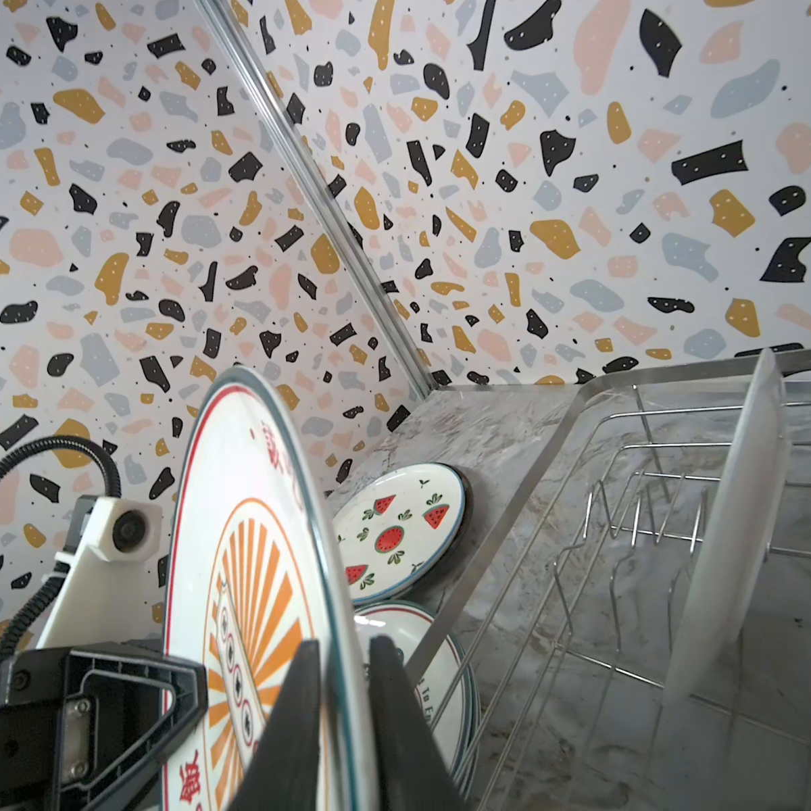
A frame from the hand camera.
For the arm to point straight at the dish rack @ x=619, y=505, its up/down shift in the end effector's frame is 18.0 cm down.
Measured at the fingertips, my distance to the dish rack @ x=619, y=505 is 41.3 cm.
